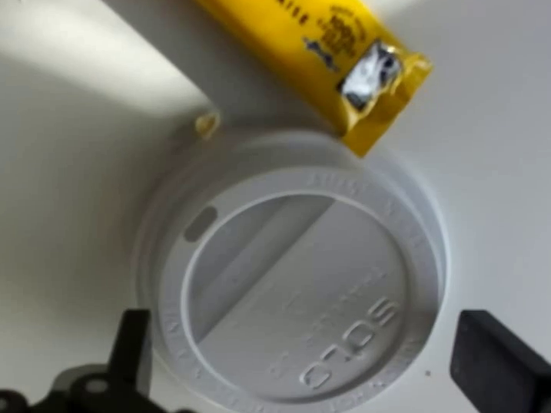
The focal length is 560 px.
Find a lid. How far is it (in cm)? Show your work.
Position in the image: (291, 271)
Edge pixels: (157, 194), (409, 362)
Size in pixels = sqrt((409 - 157)^2 + (362 - 194)^2) = 303 px
True size ≈ 8.8 cm
Depth = focal length * true size / size in pixels = 560 * 8.8 / 303 = 16.3 cm
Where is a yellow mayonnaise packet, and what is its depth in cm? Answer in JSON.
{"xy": [315, 35], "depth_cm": 13.4}
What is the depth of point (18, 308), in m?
0.17
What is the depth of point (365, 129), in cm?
14.7
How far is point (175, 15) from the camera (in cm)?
14.2
